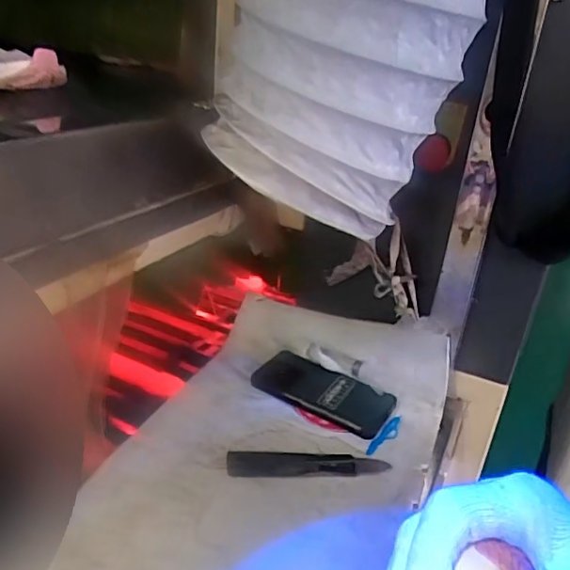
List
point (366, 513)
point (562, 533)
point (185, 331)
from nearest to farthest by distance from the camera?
point (562, 533) → point (366, 513) → point (185, 331)

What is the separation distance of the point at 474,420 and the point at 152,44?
64.1cm

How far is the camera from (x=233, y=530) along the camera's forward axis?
1.652 ft

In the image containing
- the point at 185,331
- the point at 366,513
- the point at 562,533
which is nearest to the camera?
the point at 562,533

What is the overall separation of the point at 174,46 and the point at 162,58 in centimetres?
4.4

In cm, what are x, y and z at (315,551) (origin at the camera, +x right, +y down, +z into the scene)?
(2.7, 23.4, 49.0)

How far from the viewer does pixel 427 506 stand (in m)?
0.27

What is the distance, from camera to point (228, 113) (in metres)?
0.51

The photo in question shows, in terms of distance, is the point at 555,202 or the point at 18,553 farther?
the point at 555,202

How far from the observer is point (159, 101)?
88.4 cm

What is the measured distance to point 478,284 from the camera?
658 mm

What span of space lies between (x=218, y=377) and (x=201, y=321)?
0.23 meters

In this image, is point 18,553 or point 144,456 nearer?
point 18,553

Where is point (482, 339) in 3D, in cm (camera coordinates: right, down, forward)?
(24.8, 6.8, 69.9)

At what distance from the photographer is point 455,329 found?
680 millimetres

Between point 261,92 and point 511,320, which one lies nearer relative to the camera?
point 261,92

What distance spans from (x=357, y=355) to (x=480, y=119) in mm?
310

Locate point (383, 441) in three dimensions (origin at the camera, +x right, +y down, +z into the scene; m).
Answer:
(0.109, 0.174, 0.622)

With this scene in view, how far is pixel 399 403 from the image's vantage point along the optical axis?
66.8 cm

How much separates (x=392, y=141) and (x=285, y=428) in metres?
0.33

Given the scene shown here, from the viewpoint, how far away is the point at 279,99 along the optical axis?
472 millimetres

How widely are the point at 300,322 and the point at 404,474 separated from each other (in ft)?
0.82

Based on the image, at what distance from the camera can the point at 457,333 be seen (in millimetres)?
685
